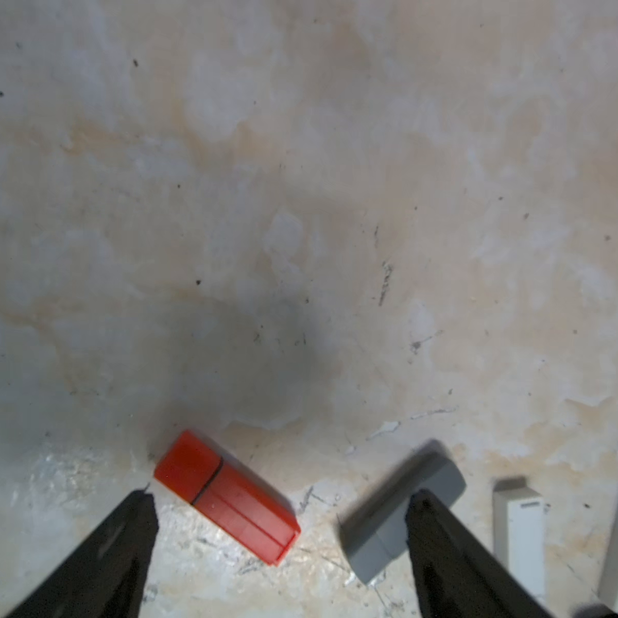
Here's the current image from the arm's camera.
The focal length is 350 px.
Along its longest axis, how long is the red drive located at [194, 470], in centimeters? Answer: About 5.4 cm.
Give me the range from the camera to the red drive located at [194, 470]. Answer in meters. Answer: That's 0.119 m.
